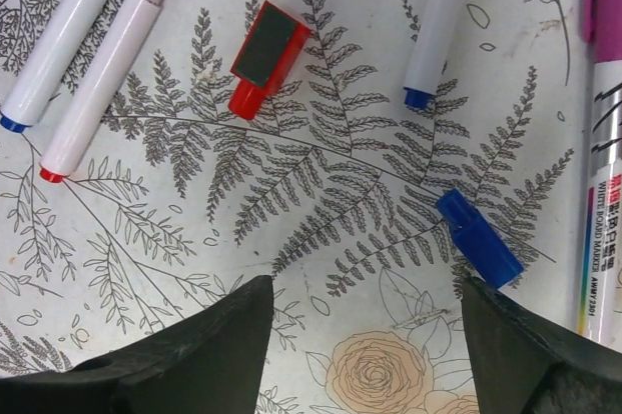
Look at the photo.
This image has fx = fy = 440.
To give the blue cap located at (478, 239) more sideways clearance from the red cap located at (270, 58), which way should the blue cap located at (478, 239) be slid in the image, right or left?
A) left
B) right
B)
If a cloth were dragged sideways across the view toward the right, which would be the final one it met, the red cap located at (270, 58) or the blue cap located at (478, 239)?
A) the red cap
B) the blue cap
B)
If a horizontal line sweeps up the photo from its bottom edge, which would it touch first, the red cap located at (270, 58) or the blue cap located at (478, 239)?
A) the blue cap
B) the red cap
A)
